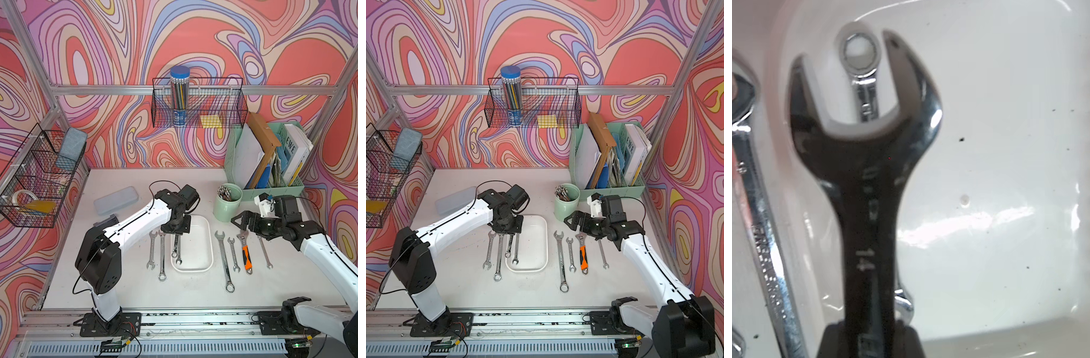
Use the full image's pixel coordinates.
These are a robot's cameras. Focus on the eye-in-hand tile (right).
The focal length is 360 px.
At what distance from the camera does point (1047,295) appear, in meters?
0.245
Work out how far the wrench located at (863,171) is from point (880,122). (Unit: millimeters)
12
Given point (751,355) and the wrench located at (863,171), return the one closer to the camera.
wrench located at (863,171)
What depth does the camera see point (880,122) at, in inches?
3.4
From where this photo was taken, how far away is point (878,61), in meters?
0.182
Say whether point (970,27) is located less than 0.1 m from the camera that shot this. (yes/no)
no
